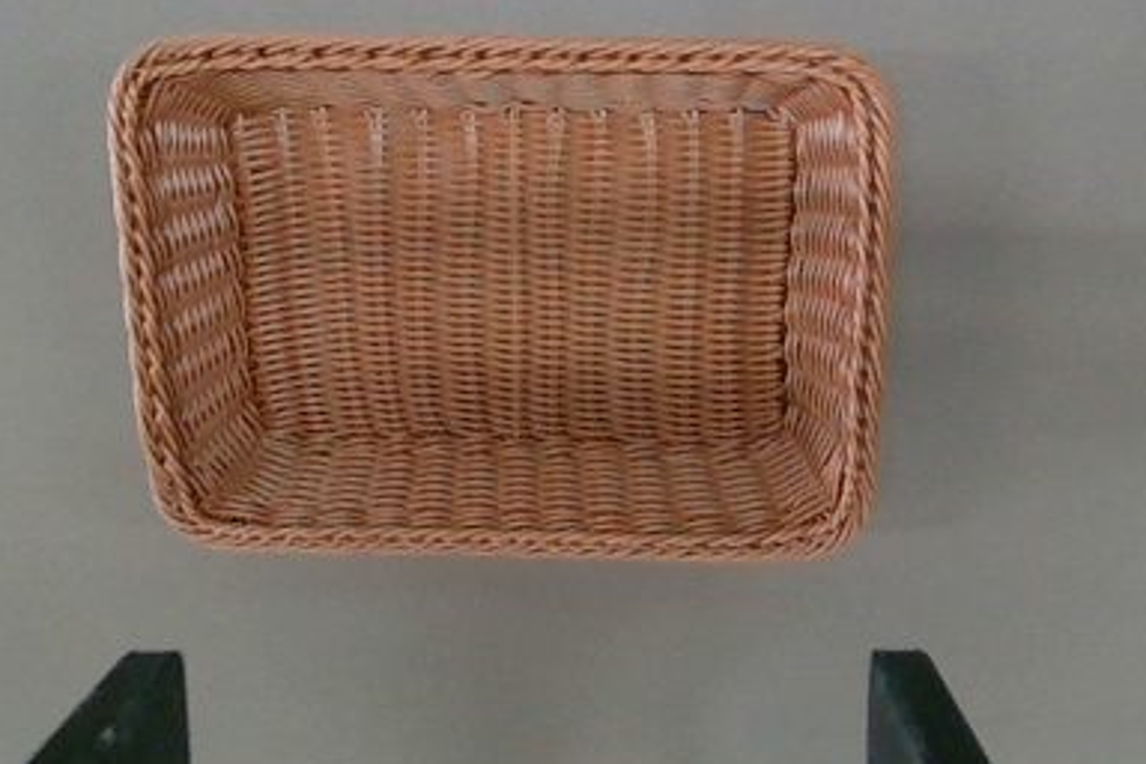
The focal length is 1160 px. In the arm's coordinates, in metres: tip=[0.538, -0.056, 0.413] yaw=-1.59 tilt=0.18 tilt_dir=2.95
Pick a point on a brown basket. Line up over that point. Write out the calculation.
Brown basket: pixel (478, 293)
Where the gripper would land: (607, 143)
Error right in the image ≈ -0.066 m
Error up in the image ≈ -0.075 m
Image right, in the arm's axes = (cos(yaw), sin(yaw)) = (cos(-1.59), sin(-1.59)) = (-0.019, -1.000)
Image up, in the arm's axes = (-sin(yaw), cos(yaw)) = (1.000, -0.019)
Move = error right × image right + error up × image up = -0.066 × (-0.019, -1.000) + (-0.075) × (1.000, -0.019) = (-0.074, 0.067) m
New position = tip + move = (0.538, -0.056) + (-0.074, 0.067) = (0.464, 0.011) m
Distance to move = √((-0.074)² + 0.067²) = 0.100 m
Lined up already (within 0.02 m)? 0.100 ≥ 0.02, so no
